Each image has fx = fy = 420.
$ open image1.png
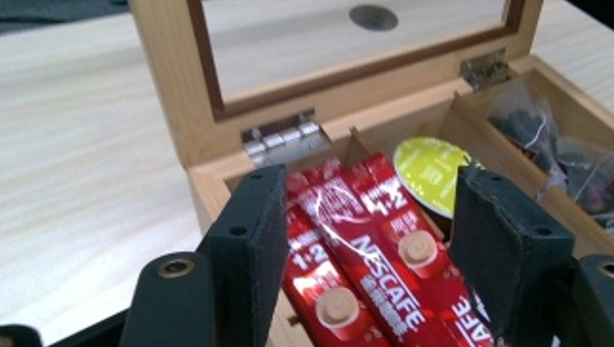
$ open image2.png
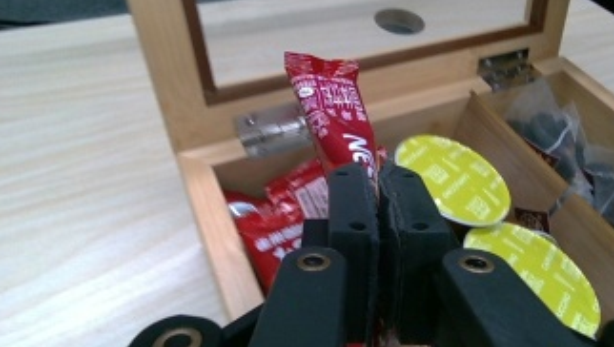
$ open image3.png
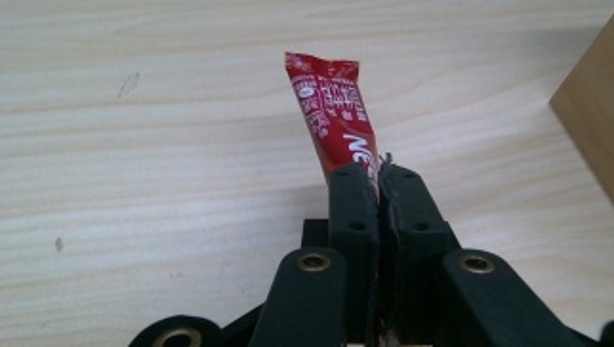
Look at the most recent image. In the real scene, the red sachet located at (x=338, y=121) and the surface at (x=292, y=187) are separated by 6 cm, point to point.
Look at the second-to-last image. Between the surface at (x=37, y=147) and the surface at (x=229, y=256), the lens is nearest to the surface at (x=229, y=256).
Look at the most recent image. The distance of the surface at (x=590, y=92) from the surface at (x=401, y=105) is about 8 cm.
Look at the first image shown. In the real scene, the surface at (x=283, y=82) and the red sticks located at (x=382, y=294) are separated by 11 cm, point to point.
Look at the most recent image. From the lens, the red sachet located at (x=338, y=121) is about 11 cm away.
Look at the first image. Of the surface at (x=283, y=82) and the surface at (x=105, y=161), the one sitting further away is the surface at (x=105, y=161).
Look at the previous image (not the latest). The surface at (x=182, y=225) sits 24 cm from the camera.
